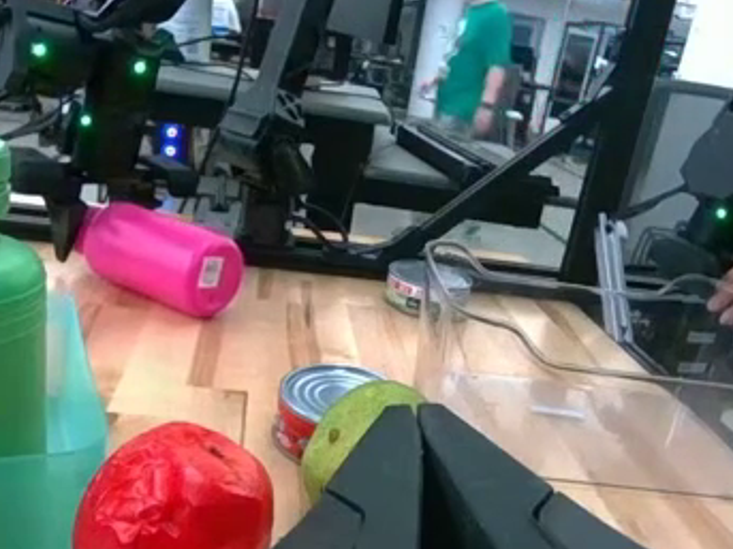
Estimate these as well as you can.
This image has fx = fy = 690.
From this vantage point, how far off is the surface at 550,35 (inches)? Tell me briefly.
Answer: Approximately 168.8 inches.
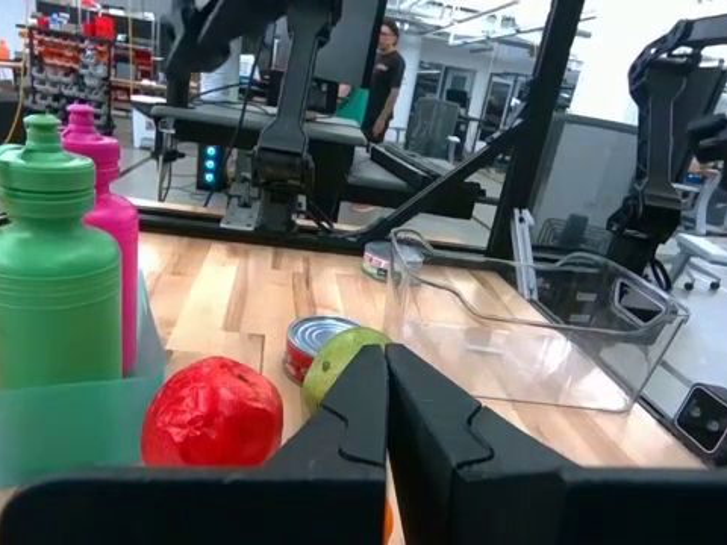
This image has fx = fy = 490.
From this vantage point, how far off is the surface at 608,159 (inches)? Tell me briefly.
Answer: Approximately 76.8 inches.
